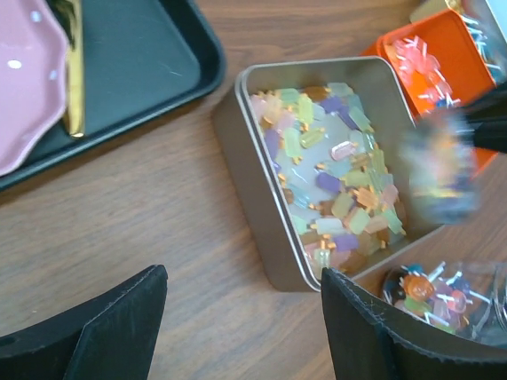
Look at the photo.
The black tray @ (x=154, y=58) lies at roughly 28.5 centimetres from the camera.
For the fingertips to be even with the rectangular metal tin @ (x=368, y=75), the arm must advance 27.3 centimetres.
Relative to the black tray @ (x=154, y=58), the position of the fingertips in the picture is lower.
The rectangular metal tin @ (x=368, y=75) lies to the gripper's right.
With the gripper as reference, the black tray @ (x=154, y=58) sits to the left.
